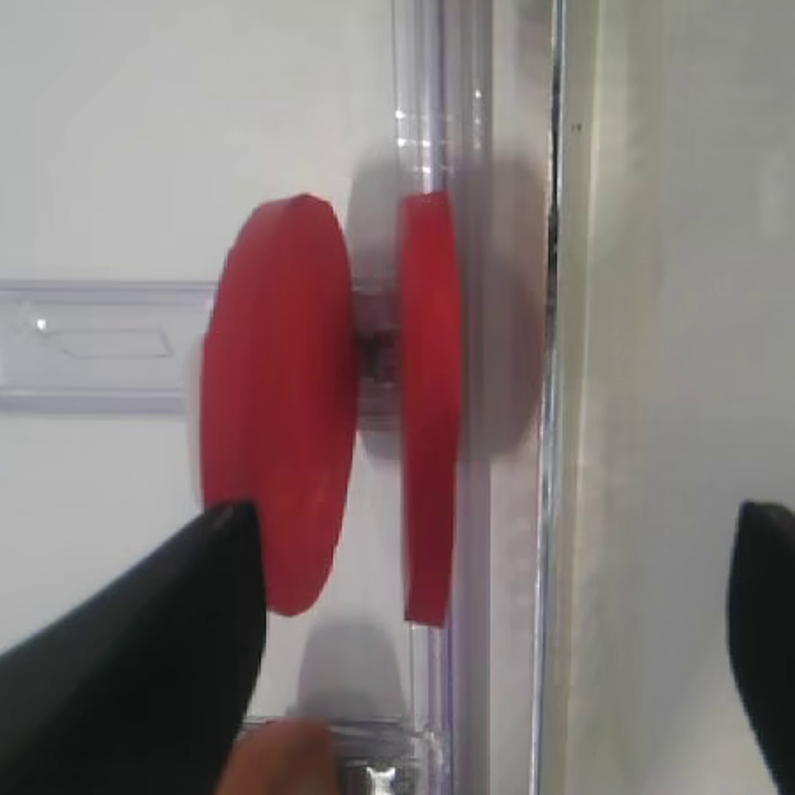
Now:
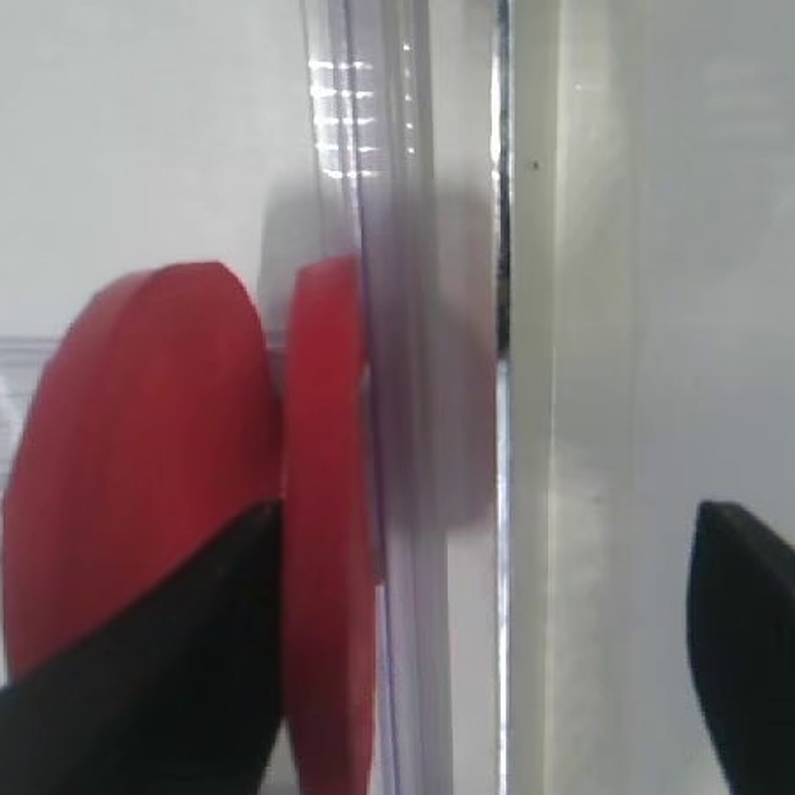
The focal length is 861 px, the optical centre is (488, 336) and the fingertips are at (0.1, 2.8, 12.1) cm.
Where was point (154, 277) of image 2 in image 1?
[293, 203]
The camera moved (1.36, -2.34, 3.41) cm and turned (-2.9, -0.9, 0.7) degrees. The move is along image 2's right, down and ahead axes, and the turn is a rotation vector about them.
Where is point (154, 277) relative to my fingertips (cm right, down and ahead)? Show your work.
Same point in image 1: (293, 203)
Lens distortion: small
With the camera's turn undone = (293, 203) rotated by (2.9, 0.9, -0.7) degrees = (304, 161)
Shift in x = 304 − 154 = 150 px
Pixels from centre = 304 − 488 = -184 px
Depth = (focal length × move right − pixels from centre × move ahead) / shift = (861 × 1.36 − (-184) × 3.41) / 150 = (1170.96 − (-627.44)) / 150 = 1798.4 / 150 = 12.0 cm
Right of the camera = (x − centre x) × depth / focal length = (154 − 488) × 12.0 / 861 = -4.7 cm
Down from the camera = (y − centre y) × depth / focal length = (277 − 336) × 12.0 / 861 = -0.8 cm
From the fingertips = (right, down, depth) − fingertips = (-4.7, -0.8, 12.0) − (0.1, 2.8, 12.1) = (-4.8, -3.6, -0.1) cm
Between the fingers? no
